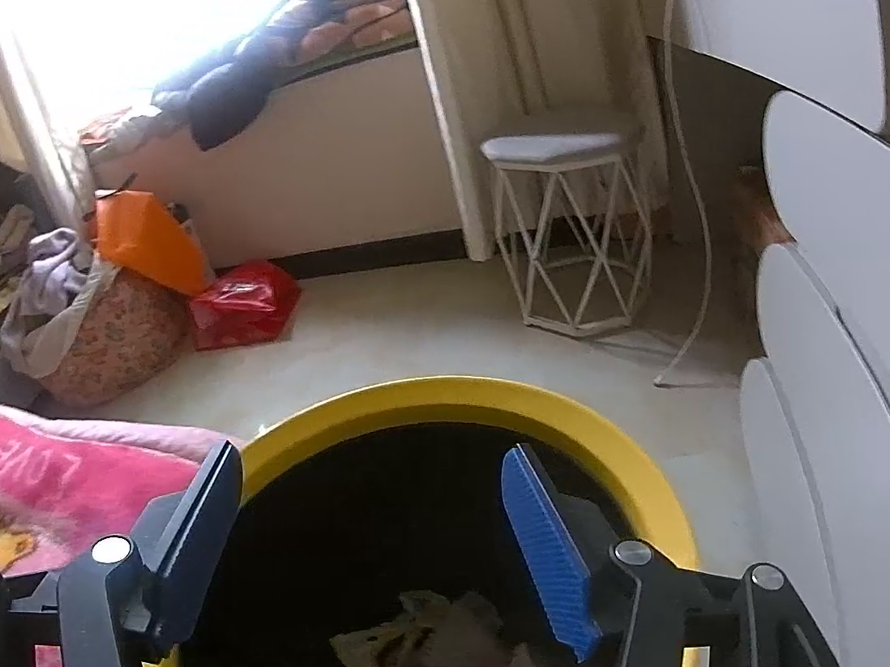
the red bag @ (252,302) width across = 0.35 meters.
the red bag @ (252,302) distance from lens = 1.47 meters.
